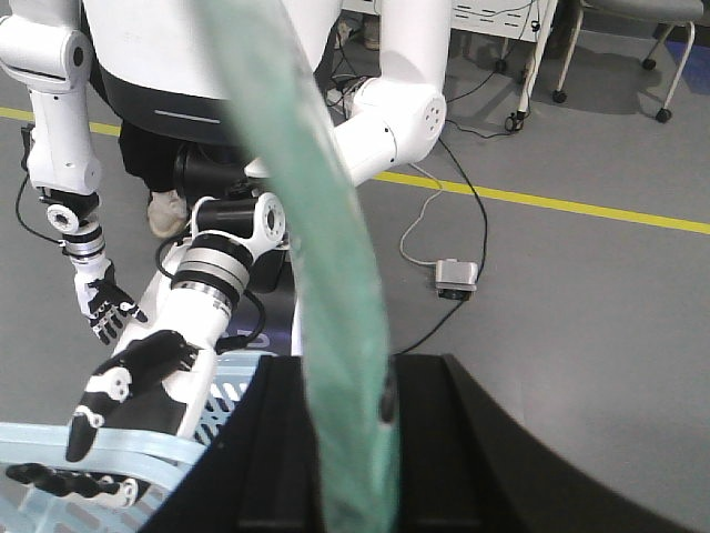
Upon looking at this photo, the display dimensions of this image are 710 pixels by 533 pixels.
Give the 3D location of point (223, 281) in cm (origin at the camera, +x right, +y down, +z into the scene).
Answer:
(-11.6, 2.7, 48.6)

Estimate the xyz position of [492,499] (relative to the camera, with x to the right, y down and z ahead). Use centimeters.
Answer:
(1.9, 3.4, 7.5)

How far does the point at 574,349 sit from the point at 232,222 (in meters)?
1.21

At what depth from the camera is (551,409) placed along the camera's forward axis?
1.31 metres

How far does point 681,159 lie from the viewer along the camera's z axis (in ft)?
7.22

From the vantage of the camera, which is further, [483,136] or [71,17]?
[483,136]

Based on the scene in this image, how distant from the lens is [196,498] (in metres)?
0.07

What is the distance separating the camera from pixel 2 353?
1.28m

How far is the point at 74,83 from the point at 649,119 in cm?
241.8

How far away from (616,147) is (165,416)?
88.19 inches

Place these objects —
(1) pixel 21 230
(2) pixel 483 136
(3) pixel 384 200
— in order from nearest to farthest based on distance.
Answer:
(1) pixel 21 230, (3) pixel 384 200, (2) pixel 483 136

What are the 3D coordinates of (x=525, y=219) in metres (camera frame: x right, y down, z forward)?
(0.574, -0.108, 1.837)

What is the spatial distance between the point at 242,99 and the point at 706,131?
9.040ft

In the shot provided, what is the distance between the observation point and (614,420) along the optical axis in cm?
131.0

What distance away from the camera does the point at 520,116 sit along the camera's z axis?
2.19 metres

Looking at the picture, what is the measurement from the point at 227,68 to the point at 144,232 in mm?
1455

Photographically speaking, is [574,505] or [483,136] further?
[483,136]

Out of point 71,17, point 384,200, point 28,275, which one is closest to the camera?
point 71,17

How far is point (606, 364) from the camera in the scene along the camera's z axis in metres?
1.42

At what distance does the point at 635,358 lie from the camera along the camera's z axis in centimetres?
145.0

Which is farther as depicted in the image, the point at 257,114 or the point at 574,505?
the point at 257,114

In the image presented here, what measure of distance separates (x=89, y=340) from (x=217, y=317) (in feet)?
3.33

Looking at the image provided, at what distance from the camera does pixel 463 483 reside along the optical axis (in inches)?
3.23
